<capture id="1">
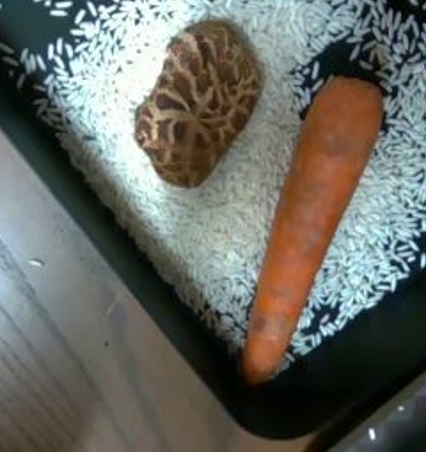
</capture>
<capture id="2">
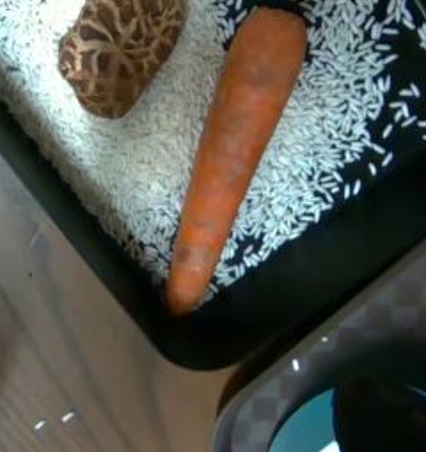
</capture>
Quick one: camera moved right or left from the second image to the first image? left
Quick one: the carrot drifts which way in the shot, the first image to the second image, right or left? left
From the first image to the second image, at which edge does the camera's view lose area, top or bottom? top
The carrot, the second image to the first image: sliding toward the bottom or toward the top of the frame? toward the bottom
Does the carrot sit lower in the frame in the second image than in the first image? no
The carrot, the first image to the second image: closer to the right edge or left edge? left edge
